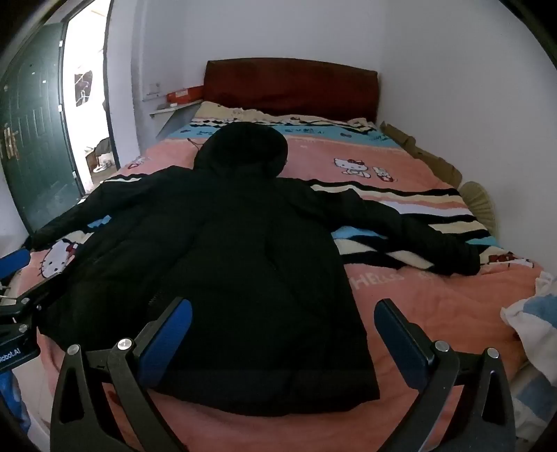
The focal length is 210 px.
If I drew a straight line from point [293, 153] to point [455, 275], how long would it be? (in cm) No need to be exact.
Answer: 77 centimetres
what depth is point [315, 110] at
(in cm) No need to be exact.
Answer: 152 centimetres
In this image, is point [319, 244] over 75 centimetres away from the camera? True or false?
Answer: false
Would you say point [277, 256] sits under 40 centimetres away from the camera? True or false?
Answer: true
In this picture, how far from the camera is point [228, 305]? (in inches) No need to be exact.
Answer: 9 inches
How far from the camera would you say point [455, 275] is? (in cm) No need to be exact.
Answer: 34 centimetres
